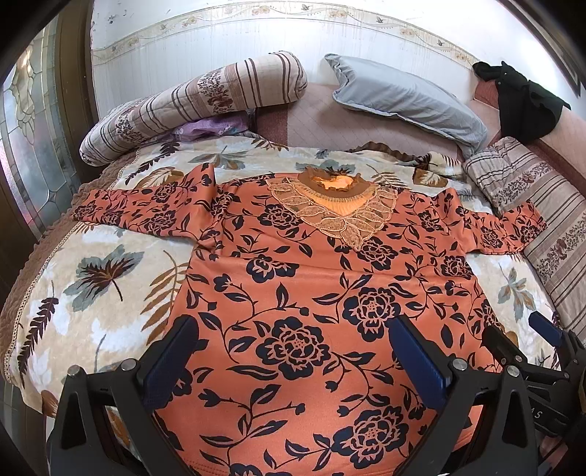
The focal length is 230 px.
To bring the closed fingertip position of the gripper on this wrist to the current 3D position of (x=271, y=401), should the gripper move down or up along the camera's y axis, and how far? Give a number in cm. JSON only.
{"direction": "down", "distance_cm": 10.8}

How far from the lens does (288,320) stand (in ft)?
0.80

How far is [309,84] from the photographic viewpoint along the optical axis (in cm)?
56.1

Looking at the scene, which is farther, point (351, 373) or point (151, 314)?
point (151, 314)

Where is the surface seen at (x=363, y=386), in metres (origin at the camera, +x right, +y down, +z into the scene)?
(0.074, 0.138, 0.193)

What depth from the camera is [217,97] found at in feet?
1.43

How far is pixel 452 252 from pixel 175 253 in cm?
47.6

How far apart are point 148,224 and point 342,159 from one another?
502mm

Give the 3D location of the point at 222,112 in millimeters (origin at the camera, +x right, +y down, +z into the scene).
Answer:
(-186, -374, 499)

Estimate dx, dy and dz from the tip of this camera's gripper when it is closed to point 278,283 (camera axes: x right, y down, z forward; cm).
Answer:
(-1.7, 0.5, 14.1)

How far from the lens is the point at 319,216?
1.264ft

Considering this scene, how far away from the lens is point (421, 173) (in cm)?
56.4

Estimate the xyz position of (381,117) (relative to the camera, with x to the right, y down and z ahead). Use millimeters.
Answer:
(272, -411, 562)

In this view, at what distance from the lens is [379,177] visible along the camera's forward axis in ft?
1.73

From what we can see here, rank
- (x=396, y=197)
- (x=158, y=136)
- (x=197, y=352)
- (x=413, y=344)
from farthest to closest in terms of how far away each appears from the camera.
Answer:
1. (x=158, y=136)
2. (x=396, y=197)
3. (x=197, y=352)
4. (x=413, y=344)

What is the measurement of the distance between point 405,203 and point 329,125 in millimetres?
337

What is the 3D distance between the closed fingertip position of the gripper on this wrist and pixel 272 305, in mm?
131

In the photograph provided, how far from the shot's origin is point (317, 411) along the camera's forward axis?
0.17 m

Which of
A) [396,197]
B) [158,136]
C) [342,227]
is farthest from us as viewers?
[158,136]

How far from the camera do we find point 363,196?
1.425 ft

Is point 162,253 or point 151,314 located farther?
point 162,253

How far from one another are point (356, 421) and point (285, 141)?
0.67 meters

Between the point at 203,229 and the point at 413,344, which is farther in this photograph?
the point at 203,229

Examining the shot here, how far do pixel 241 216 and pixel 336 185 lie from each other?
214 millimetres

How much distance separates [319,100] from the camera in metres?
0.56

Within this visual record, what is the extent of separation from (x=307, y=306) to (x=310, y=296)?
1.2cm

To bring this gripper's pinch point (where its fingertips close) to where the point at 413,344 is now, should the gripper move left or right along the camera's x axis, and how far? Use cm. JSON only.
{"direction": "right", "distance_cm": 5.2}
